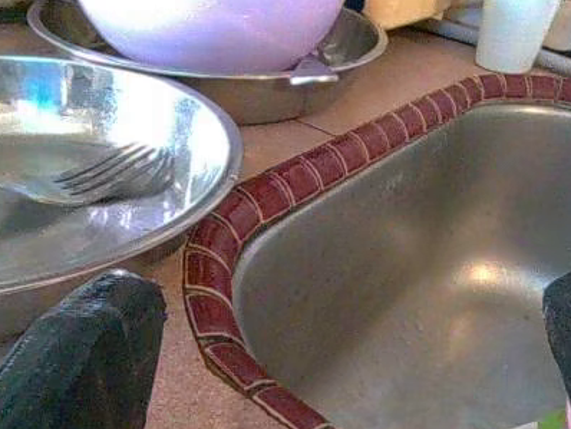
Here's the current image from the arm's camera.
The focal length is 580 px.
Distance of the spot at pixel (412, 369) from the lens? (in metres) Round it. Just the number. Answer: 0.35
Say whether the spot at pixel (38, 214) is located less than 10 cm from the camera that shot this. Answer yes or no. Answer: No
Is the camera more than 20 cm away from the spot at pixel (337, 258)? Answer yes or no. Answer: Yes
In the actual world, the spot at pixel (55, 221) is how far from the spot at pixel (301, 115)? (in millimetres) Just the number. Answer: 130
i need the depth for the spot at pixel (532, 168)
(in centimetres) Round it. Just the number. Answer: 36
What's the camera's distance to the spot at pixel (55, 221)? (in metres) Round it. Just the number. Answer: 0.20
